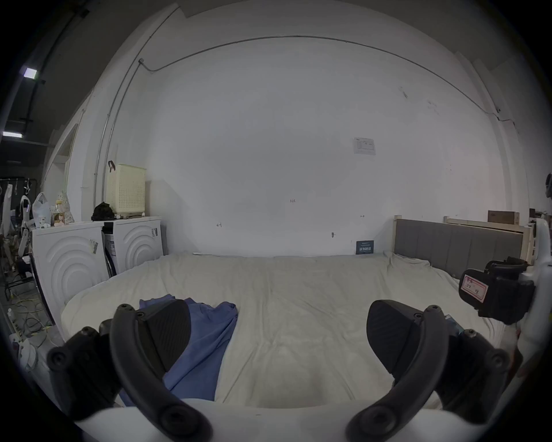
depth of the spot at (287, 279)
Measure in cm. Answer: 84.3
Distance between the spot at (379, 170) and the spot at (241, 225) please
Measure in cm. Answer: 132.7
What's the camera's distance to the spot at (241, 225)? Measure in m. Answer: 1.377
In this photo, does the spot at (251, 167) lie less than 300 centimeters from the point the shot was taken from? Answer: yes
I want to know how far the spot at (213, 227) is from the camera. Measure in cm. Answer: 140.0
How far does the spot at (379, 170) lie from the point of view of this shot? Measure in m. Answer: 1.248
